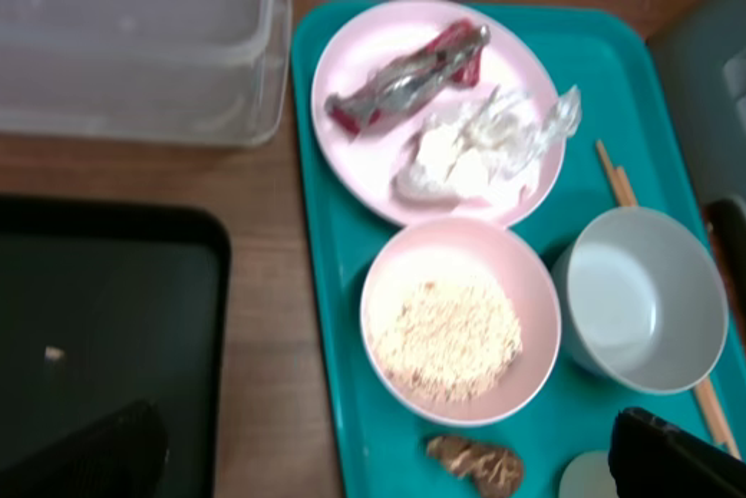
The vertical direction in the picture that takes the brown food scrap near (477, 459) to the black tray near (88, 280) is up.
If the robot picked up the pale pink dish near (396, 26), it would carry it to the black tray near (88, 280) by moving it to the left in the frame.
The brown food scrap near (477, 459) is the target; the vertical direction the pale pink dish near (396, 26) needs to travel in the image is down.
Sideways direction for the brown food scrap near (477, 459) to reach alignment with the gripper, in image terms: left.
